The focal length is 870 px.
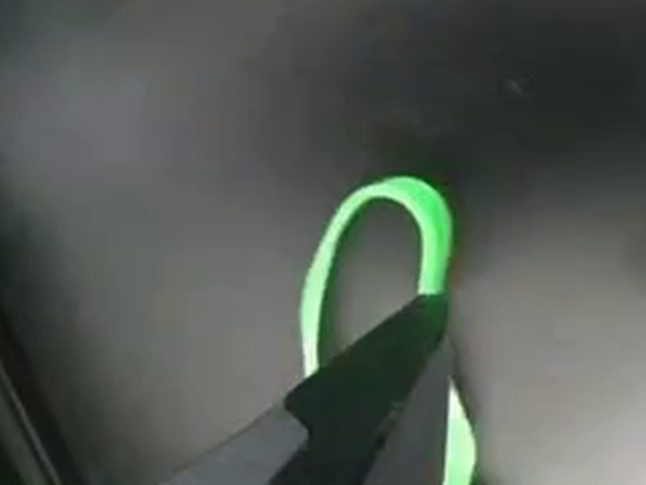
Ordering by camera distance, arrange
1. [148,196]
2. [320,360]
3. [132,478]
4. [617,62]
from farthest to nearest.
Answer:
[148,196] → [617,62] → [320,360] → [132,478]

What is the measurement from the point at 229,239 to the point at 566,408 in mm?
56

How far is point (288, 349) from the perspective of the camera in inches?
5.33

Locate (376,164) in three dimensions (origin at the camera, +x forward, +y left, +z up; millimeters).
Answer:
(118, -8, 11)

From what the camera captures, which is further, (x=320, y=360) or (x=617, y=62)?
(x=617, y=62)

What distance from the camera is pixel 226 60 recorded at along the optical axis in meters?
0.116

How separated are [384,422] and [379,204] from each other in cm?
4.7

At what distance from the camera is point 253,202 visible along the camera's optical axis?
0.125 m

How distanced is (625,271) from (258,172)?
5.3 cm

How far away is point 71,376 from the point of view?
0.145m

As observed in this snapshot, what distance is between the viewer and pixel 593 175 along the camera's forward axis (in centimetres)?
11.2

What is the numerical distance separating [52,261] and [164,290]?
17 mm

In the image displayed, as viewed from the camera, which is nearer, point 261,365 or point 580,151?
point 580,151

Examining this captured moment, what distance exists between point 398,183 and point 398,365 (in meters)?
0.035

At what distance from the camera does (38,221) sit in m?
0.134

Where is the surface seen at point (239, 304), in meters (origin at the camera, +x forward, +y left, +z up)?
(0.133, 0.012, -0.009)

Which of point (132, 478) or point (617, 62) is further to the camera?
point (617, 62)

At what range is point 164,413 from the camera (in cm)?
14.6

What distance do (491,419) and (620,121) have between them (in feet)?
0.167

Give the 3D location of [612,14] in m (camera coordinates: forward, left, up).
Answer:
(0.102, -0.036, 0.028)

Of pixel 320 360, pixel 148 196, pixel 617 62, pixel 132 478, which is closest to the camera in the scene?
pixel 132 478

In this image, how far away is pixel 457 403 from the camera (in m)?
0.127

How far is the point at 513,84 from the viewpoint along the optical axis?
109mm
